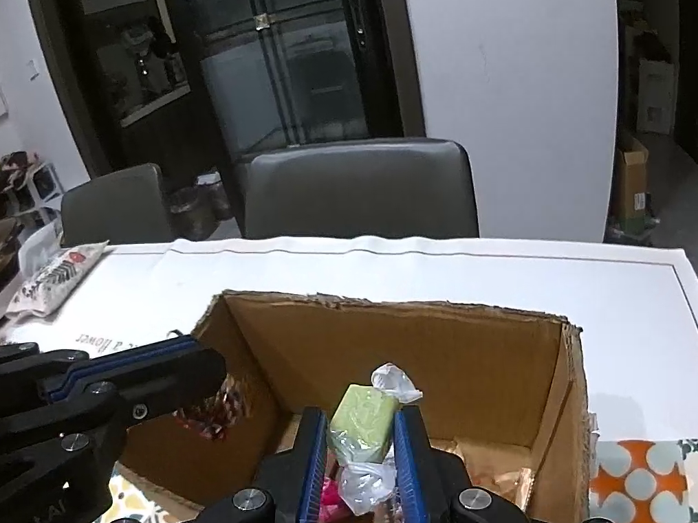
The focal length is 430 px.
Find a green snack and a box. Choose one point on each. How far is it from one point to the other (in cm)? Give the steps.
Green snack: pixel (359, 434), depth ≈ 12.5 cm
Box: pixel (657, 77), depth ≈ 220.8 cm
Offset in the image plane ≈ 277.4 cm
Depth offset = 220.8 - 12.5 = 208.3 cm
Distance = sqrt(offset in the image plane^2 + depth offset^2) = sqrt(277.4^2 + 208.3^2) = 346.9 cm
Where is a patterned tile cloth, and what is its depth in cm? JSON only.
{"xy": [676, 496], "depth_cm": 24.2}
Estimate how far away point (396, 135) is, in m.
1.32
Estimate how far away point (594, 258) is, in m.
0.48
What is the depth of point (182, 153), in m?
2.25
